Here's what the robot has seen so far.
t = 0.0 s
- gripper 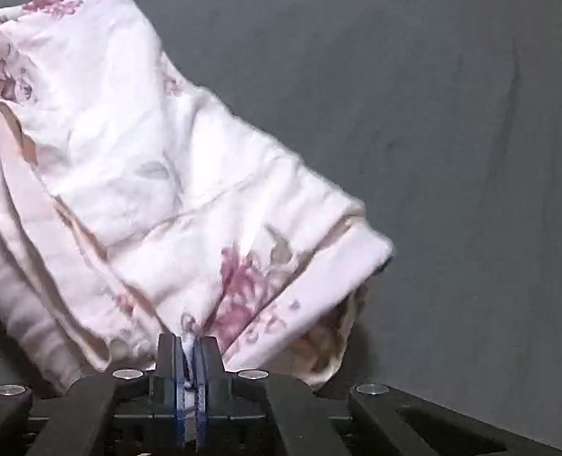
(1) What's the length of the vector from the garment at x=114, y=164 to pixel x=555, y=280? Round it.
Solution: About 30 cm.
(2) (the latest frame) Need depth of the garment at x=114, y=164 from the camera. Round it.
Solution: About 20 cm.
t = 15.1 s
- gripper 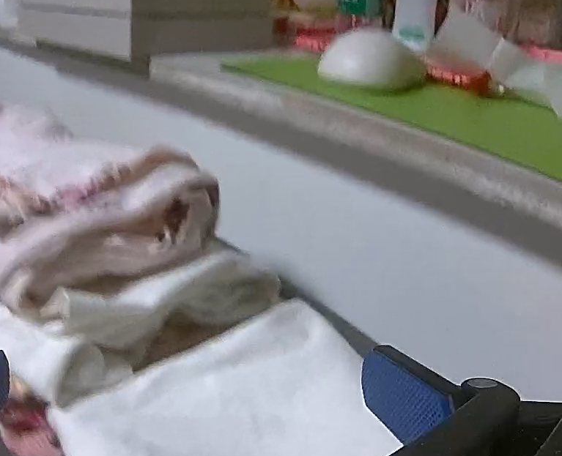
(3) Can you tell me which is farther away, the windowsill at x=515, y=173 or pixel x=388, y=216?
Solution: Pixel x=388, y=216.
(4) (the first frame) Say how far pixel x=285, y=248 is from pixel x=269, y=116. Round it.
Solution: About 15 cm.
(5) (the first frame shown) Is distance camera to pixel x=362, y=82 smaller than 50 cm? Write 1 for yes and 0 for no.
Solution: 1
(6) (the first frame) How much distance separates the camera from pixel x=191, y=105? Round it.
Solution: About 24 cm.
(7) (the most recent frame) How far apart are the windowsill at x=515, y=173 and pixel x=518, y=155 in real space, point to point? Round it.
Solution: About 3 cm.
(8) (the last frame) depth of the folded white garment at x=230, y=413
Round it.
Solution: About 25 cm.
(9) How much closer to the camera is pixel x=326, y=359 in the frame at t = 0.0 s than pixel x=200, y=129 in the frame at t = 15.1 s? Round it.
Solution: 25 cm.
